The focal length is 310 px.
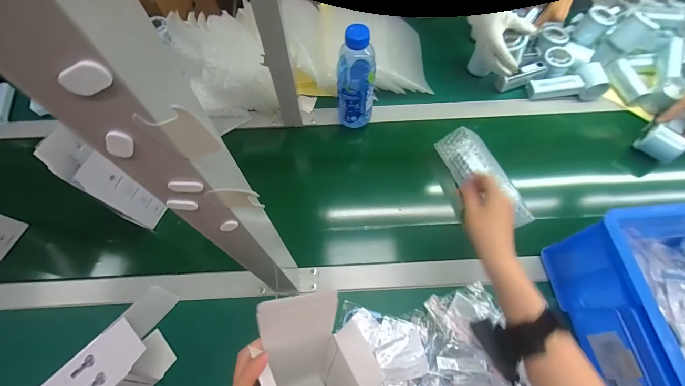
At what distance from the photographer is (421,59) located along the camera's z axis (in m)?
0.73

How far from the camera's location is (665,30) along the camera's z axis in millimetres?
679

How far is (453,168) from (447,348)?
0.30 metres

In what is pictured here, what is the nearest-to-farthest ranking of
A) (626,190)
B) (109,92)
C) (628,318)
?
1. (109,92)
2. (628,318)
3. (626,190)

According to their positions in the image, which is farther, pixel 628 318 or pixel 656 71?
pixel 656 71

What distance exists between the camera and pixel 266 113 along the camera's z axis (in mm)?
671

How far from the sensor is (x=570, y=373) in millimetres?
287

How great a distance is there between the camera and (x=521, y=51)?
23.90 inches

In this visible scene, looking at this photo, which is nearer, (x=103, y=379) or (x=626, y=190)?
(x=103, y=379)

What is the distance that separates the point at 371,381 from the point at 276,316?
0.350 ft

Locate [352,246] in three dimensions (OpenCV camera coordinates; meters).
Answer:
(0.055, 0.303, 1.769)

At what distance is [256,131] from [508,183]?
21.44 inches

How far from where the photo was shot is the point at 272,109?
66.3 centimetres

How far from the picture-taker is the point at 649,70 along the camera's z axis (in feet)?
2.20

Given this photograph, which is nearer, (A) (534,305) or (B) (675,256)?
(A) (534,305)

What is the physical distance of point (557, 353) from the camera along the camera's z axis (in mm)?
301

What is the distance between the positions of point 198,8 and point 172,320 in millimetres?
954

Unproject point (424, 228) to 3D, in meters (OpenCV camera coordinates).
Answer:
(0.446, 0.193, 1.700)

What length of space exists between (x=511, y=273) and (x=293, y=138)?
57.4 centimetres

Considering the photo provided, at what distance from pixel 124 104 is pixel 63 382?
0.48m

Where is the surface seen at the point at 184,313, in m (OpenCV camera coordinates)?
(-0.254, 0.192, 0.500)

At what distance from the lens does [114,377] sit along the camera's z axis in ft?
1.33

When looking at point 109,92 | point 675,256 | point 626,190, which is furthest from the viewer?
point 626,190
